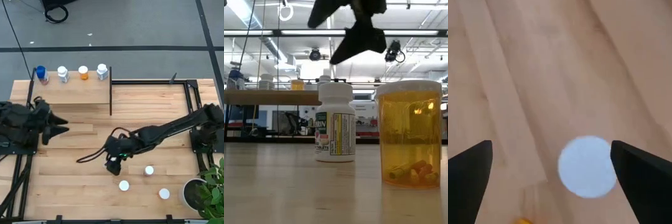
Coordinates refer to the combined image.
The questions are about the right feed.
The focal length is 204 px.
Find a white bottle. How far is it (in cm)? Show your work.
Location: (587, 167)
Endpoints: (580, 136), (591, 198)
Apparent size = √((591 − 580)² + (198 − 136)²) = 63 px
Actual size ≈ 4.4 cm
Depth = focal length × actual size ÷ apparent size = 204 × 4.4 ÷ 63 = 14.2 cm
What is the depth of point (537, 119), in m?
0.27
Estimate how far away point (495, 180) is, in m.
0.27
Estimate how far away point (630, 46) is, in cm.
24.3
